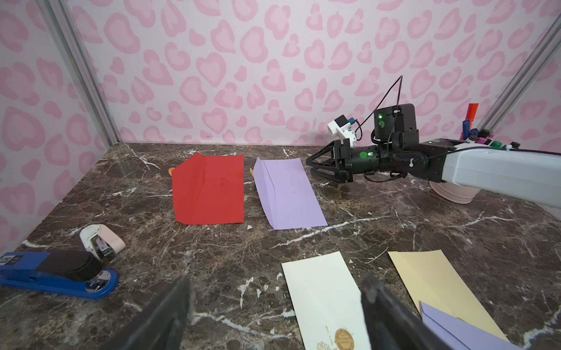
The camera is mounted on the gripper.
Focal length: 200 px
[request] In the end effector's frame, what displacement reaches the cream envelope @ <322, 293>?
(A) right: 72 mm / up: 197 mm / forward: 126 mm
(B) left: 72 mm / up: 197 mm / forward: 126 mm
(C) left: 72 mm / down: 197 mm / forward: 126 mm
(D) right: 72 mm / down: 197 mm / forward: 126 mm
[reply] (D) right: 72 mm / down: 197 mm / forward: 126 mm
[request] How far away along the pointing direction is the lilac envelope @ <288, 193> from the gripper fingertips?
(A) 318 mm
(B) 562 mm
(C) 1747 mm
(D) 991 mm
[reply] (A) 318 mm
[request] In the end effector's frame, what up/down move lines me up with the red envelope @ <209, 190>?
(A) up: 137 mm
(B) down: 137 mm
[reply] (B) down: 137 mm
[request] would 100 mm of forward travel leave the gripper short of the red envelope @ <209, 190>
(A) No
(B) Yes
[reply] (B) Yes
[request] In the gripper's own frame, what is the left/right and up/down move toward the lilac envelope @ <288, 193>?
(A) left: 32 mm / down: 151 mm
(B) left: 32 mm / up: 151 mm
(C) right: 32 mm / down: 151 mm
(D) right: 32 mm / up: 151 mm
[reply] (C) right: 32 mm / down: 151 mm
